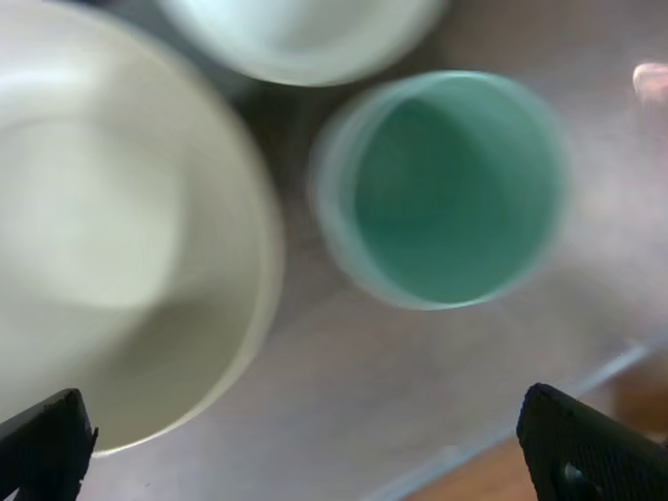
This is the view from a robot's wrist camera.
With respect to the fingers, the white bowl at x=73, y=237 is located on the left.
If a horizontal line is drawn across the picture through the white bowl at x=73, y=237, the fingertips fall below it.
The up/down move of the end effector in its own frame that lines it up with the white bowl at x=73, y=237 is 1 in down.
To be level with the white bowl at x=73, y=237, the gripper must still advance 6 in.
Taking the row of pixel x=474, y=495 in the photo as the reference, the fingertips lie above it.
